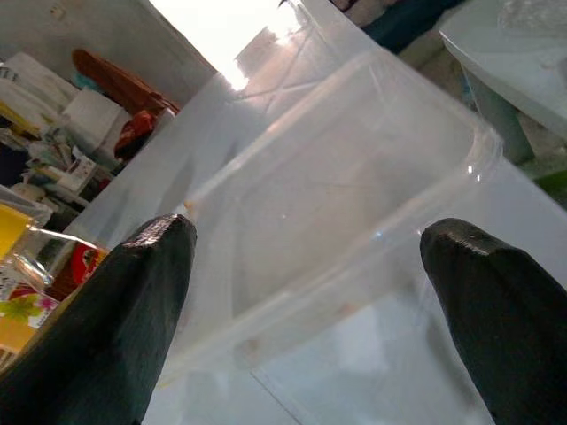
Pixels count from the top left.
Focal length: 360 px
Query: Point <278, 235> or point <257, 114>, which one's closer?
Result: point <278, 235>
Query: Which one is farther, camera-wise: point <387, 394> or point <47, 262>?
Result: point <47, 262>
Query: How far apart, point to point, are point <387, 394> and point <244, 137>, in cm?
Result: 27.7 cm
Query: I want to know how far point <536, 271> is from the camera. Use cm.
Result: 6.7 cm
